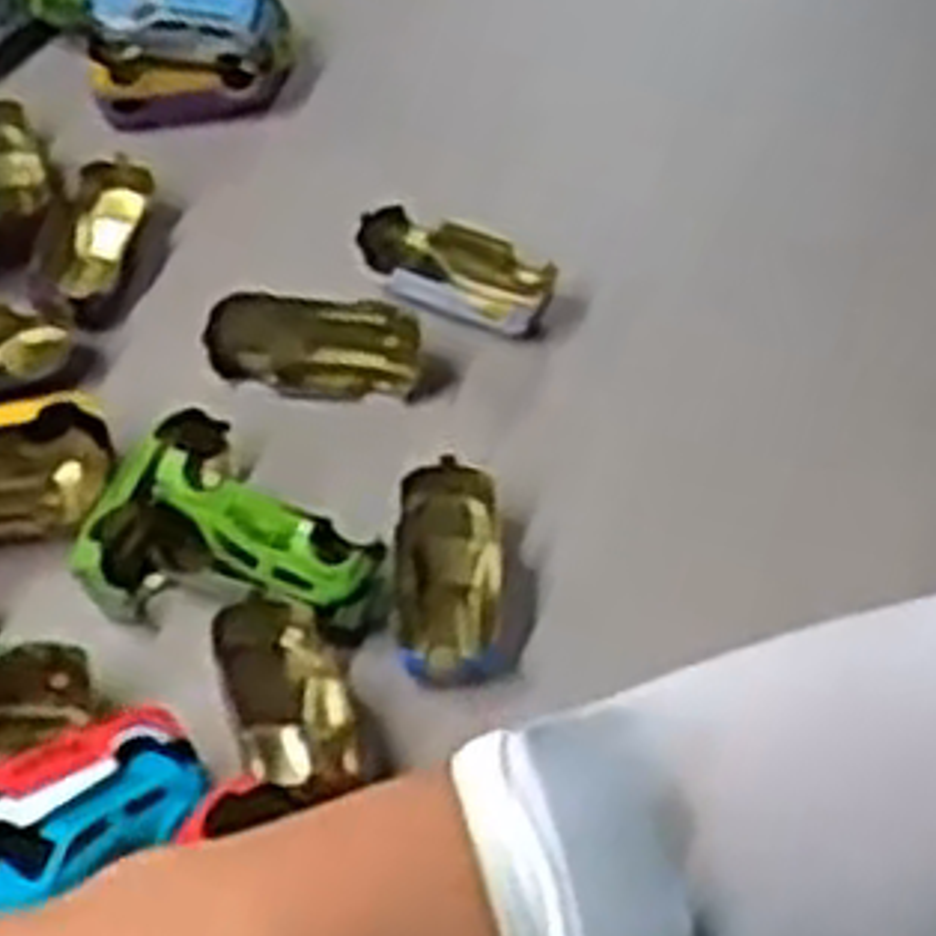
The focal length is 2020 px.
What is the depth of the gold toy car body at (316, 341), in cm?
60.5
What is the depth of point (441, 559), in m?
0.526
